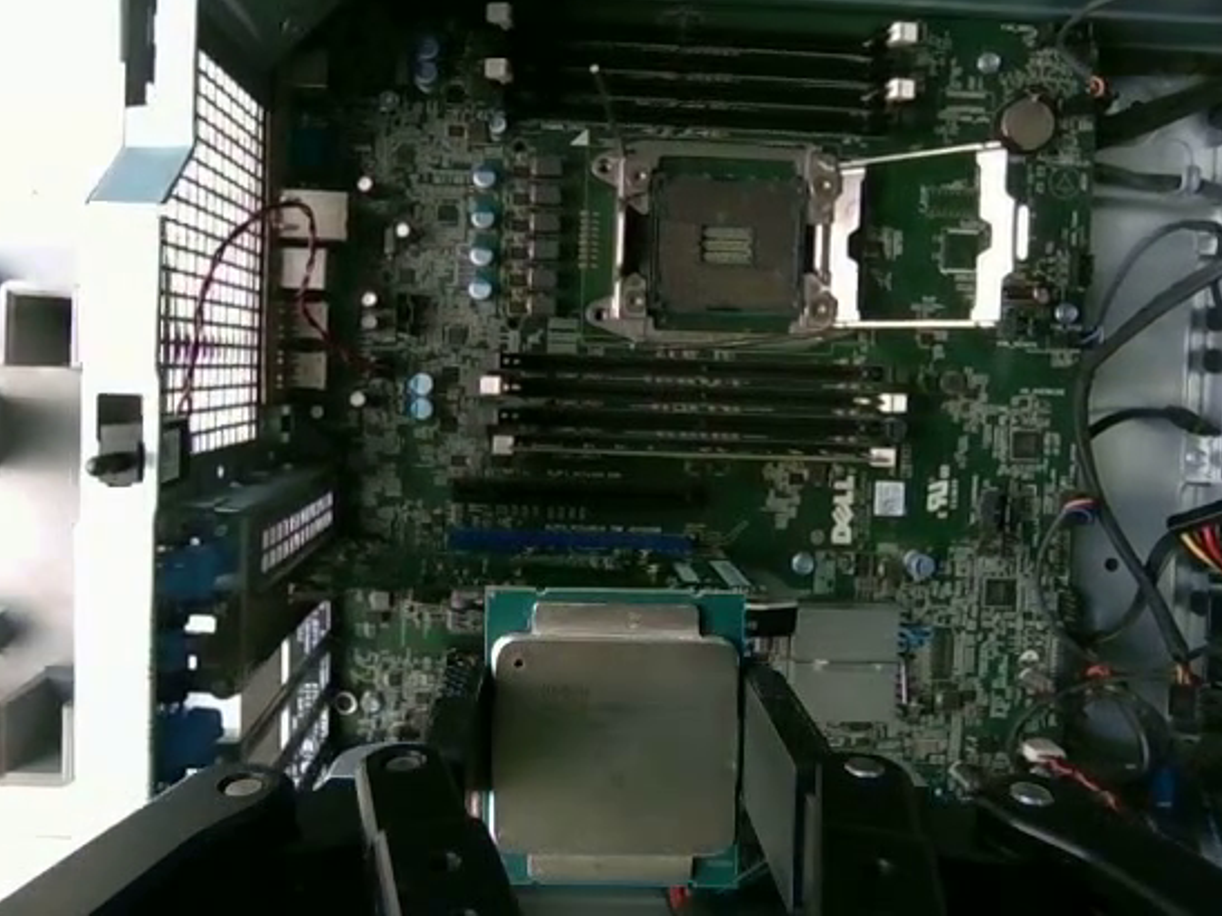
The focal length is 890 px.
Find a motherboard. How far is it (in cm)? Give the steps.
Pixel: (698, 300)
Edges: (281, 374), (1069, 405)
Apparent span = √((1069 - 281)² + (405 - 374)²) = 789 px
Physical span ≈ 30.1 cm
Depth = focal length · physical span / apparent span = 890 · 30.1 / 789 = 34.0 cm
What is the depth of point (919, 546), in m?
0.344
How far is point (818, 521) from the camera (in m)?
0.343
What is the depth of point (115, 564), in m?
0.186
